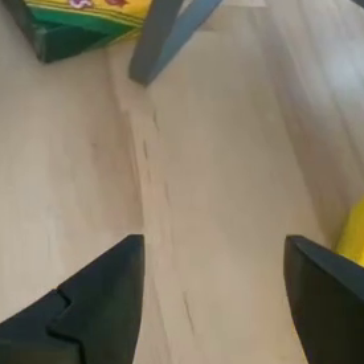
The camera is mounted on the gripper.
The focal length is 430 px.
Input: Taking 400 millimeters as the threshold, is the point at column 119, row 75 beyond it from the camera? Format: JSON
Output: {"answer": false}
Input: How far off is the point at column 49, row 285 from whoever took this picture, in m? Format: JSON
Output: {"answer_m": 0.209}
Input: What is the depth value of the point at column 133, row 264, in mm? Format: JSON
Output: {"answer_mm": 87}
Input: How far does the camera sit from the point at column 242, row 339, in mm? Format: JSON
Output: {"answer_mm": 225}
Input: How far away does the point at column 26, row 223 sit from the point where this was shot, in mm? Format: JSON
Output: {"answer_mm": 217}
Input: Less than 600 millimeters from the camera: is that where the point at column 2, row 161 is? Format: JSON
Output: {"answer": true}
